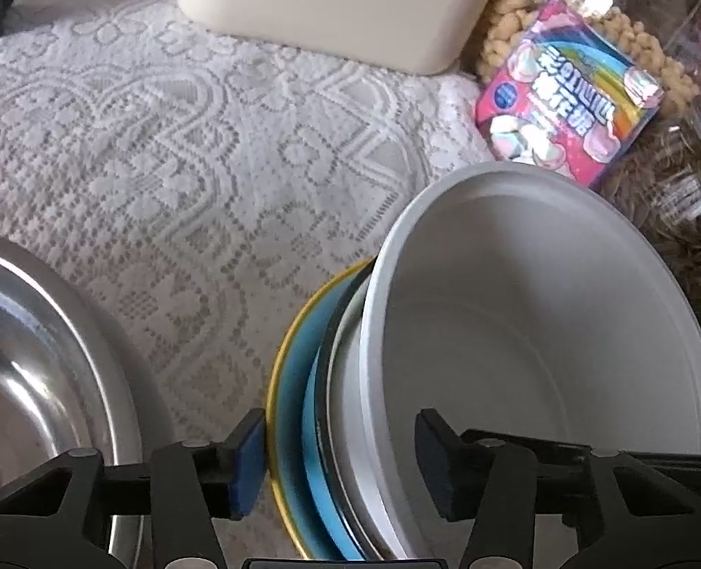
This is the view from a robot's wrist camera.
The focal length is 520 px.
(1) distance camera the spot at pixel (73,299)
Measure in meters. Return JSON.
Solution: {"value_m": 0.153}
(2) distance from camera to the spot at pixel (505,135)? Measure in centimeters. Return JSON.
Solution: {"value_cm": 38.3}
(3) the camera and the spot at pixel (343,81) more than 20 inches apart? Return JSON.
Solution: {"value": false}
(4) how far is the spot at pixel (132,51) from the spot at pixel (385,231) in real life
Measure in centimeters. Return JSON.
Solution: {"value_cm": 22.3}
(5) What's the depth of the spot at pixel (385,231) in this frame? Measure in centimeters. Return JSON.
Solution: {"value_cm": 30.0}
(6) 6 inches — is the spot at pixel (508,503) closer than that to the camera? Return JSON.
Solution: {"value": true}
